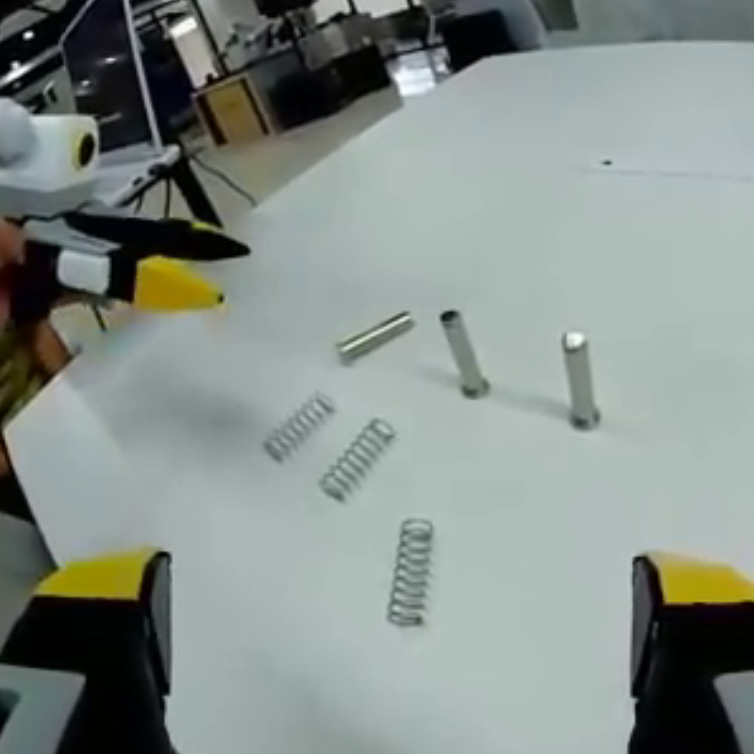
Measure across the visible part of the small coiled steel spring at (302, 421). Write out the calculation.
Actual size ≈ 5.5 cm
Opposite edges: (270, 454), (327, 397)
Apparent size = √((327 − 270)² + (454 − 397)²) = 81 px
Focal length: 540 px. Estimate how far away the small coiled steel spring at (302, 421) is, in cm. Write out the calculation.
Distance = focal length × actual size / apparent size = 540 × 5.5 / 81 = 36.7 cm
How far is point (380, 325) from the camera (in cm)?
39.9
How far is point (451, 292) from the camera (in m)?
0.41
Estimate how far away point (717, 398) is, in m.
0.25
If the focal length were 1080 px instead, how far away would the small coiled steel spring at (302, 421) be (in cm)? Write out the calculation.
Distance = focal length × actual size / apparent size = 1080 × 5.5 / 81 = 73.3 cm
